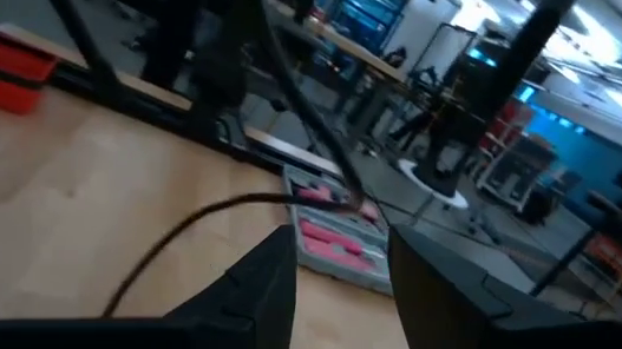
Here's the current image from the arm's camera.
In this picture, how far from the camera is the point at (530, 24)? Answer: 1.59 meters
Please tell me the depth of the point at (531, 149) as seen from the camera. Answer: 4.08 meters
Can you tell how far the point at (414, 112) is from the camera? Answer: 4.18 meters
the depth at the point at (197, 269)? Answer: 0.39 meters
